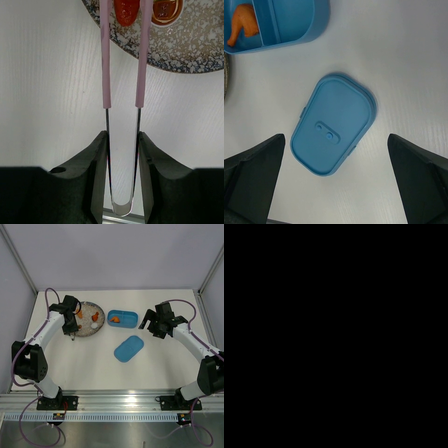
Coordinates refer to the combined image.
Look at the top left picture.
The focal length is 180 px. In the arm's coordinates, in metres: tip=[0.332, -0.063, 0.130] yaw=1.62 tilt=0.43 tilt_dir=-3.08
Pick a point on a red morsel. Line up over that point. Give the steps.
Red morsel: at (126, 10)
Spot straight below the gripper: (126, 90)
Gap right in the image ≈ 0.000 m
Gap up in the image ≈ 0.097 m
Image right, in the arm's axes = (cos(yaw), sin(yaw)) = (cos(1.62), sin(1.62)) = (-0.049, 0.999)
Image up, in the arm's axes = (-sin(yaw), cos(yaw)) = (-0.999, -0.049)
Move = gap right × image right + gap up × image up = 0.000 × (-0.049, 0.999) + 0.097 × (-0.999, -0.049) = (-0.097, -0.005) m
Target = tip + move = (0.332, -0.063) + (-0.097, -0.005) = (0.235, -0.068) m
Length of the move = √((-0.097)² + (-0.005)²) = 0.097 m
Lined up before the move (within 0.02 m)? 0.097 ≥ 0.02, so no
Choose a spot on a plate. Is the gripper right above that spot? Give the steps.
Plate: at (201, 51)
Spot straight below the gripper: (126, 90)
Gap right in the image ≈ 0.092 m
Gap up in the image ≈ 0.056 m
Image right, in the arm's axes = (cos(yaw), sin(yaw)) = (cos(1.62), sin(1.62)) = (-0.049, 0.999)
Image up, in the arm's axes = (-sin(yaw), cos(yaw)) = (-0.999, -0.049)
Move = gap right × image right + gap up × image up = 0.092 × (-0.049, 0.999) + 0.056 × (-0.999, -0.049) = (-0.060, 0.089) m
Target = tip + move = (0.332, -0.063) + (-0.060, 0.089) = (0.272, 0.026) m
Length of the move = √((-0.060)² + 0.089²) = 0.107 m
Lined up (within 0.02 m)? 0.107 ≥ 0.02, so no
